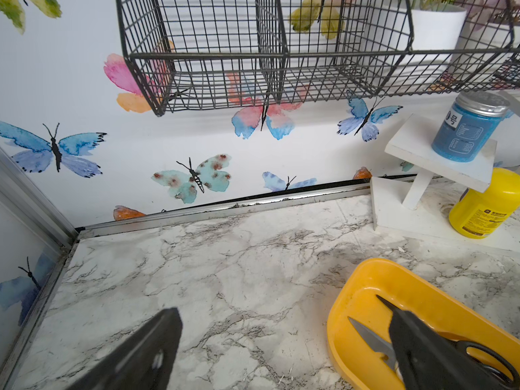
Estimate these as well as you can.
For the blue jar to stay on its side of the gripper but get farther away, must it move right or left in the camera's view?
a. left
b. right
b
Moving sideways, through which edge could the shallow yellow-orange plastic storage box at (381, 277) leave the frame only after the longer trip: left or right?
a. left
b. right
a
